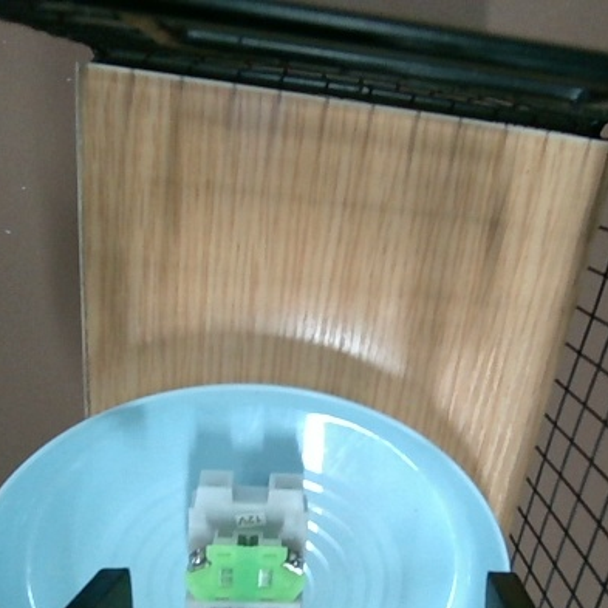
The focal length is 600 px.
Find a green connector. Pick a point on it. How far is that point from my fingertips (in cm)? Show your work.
Where the fingertips would meet: at (309, 604), depth ≈ 16.4 cm
Green connector: at (237, 573), depth ≈ 18.4 cm
Forward = object depth - fingertip depth = 18.4 - 16.4 = 2.0 cm
Right of the fingertips ≈ -2.3 cm
Down from the fingertips ≈ -0.2 cm
Distance = √(forward² + right² + down²) = √(2.0² + (-2.3)² + (-0.2)²) = 3.1 cm
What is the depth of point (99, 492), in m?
0.198
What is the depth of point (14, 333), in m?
0.333
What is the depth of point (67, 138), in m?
0.298
